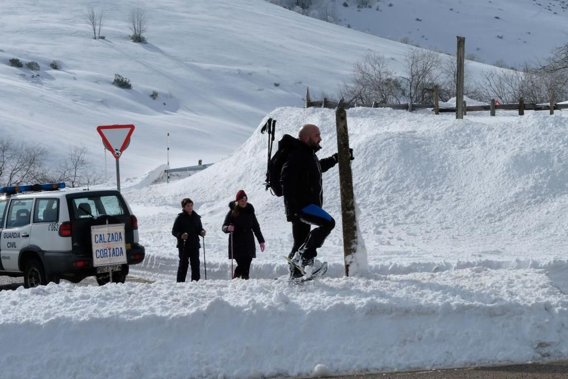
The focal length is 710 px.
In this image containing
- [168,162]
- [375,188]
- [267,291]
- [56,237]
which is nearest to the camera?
[267,291]

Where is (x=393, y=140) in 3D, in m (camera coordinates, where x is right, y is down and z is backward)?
(3.03, -1.35, -19.62)

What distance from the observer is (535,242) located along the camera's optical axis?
540 inches

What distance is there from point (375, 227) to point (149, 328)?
416 inches

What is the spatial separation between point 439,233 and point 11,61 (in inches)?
2212

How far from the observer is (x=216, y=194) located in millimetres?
22672

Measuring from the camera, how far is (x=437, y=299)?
614cm

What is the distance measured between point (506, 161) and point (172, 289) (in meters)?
12.3

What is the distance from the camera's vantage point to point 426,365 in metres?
5.52

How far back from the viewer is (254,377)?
539 centimetres

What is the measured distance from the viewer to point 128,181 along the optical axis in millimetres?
32688

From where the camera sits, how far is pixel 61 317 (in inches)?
229

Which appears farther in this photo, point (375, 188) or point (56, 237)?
point (375, 188)

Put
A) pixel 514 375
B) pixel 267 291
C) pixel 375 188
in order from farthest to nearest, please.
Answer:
pixel 375 188
pixel 267 291
pixel 514 375

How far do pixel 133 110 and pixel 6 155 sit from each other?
68.5ft

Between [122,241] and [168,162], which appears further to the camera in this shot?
[168,162]

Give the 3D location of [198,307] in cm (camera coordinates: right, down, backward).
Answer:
(-72, 100, -600)

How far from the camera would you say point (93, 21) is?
78750mm

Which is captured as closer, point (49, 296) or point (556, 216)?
point (49, 296)

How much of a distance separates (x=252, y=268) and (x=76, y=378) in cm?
646

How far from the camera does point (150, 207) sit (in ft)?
76.4

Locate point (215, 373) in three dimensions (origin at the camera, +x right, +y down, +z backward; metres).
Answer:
(-0.52, 1.40, -5.37)

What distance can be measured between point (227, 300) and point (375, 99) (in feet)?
120
